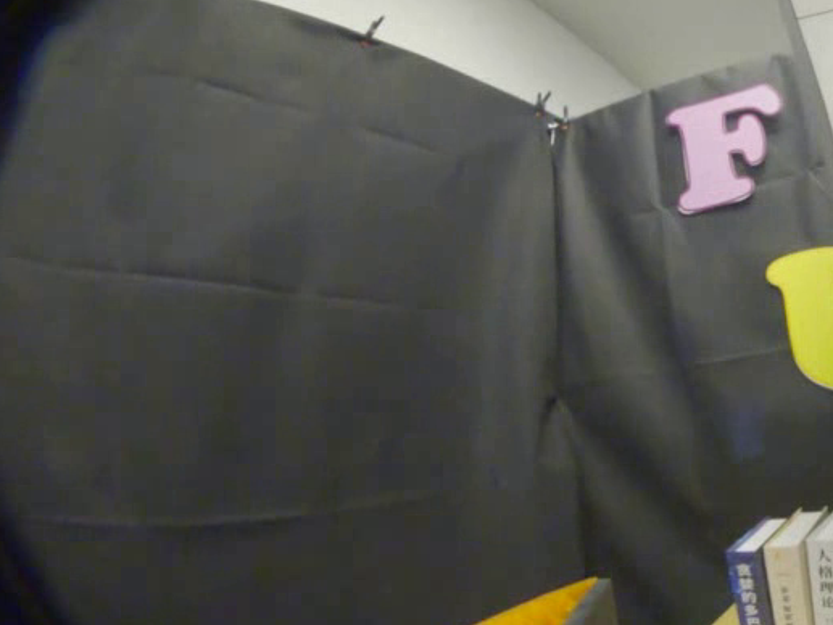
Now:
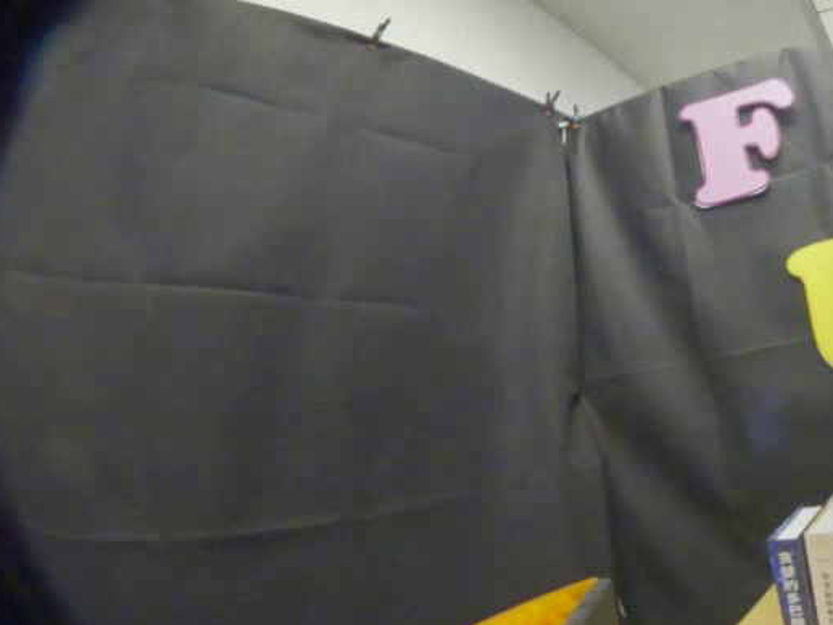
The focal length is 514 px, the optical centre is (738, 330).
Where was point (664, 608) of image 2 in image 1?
[636, 614]
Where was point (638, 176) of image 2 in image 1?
[624, 180]
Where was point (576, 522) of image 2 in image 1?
[548, 525]
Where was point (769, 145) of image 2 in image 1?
[754, 152]
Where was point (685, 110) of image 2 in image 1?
[673, 114]
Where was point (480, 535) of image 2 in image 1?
[452, 534]
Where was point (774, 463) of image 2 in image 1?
[746, 472]
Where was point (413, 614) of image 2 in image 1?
[389, 610]
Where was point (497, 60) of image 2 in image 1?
[490, 59]
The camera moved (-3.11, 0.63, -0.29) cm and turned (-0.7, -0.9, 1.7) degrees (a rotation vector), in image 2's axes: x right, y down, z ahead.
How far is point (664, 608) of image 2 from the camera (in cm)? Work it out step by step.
Same point in image 1: (636, 614)
Lens distortion: too large to triangulate
Depth ≈ 115.9 cm
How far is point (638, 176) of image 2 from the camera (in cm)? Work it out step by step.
Same point in image 1: (624, 180)
Lens distortion: too large to triangulate
Depth ≈ 123.8 cm
